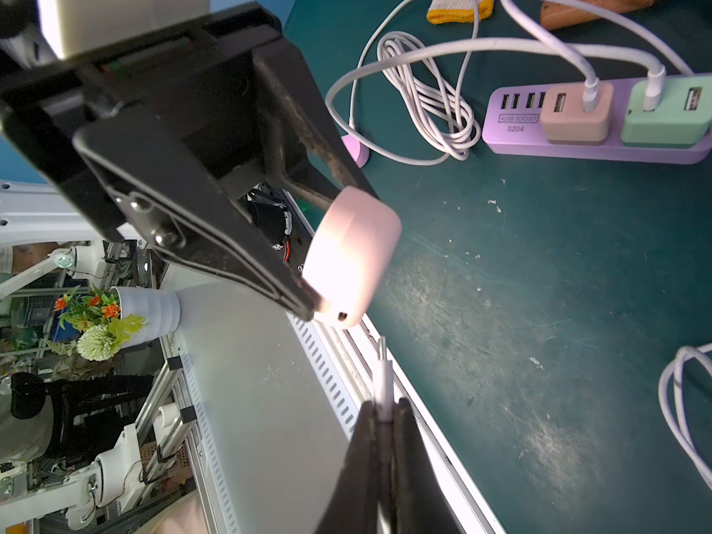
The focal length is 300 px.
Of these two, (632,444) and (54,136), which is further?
(632,444)

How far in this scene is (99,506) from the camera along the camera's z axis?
82.6 centimetres

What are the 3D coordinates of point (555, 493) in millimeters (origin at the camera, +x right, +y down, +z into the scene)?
(176, 184, 259)

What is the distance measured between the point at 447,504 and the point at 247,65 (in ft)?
0.474

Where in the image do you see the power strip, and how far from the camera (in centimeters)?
(515,128), 25.3 centimeters

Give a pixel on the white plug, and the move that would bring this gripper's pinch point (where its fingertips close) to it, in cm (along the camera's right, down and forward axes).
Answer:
[382, 365], offset (0.0, -1.7, -0.3)

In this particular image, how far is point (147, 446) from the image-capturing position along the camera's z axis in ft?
2.845

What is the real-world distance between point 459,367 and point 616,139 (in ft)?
0.771

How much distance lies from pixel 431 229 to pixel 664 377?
22.7cm

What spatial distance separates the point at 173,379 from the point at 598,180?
0.915 meters

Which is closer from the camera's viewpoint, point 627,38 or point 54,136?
point 54,136

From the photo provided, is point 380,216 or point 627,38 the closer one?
point 380,216

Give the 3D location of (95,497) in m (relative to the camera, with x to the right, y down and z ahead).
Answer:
(-0.627, 0.522, 0.819)

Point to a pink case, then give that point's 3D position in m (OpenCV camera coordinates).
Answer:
(351, 258), at (-0.001, -0.003, 0.097)

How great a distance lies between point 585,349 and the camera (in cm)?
24.4

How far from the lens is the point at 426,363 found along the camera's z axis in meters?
0.343

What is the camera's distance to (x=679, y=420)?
0.675 feet

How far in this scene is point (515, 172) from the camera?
0.281 m

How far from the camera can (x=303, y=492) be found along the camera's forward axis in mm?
472

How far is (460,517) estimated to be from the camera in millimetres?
314
